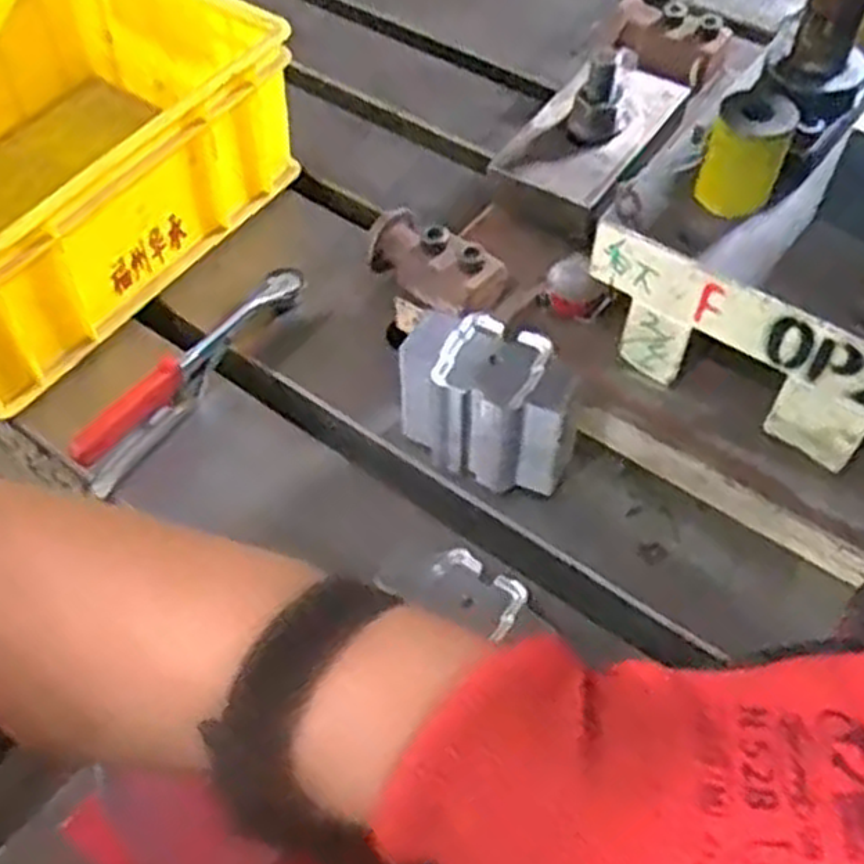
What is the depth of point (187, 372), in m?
0.64
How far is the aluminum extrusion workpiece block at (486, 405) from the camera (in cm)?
58.2
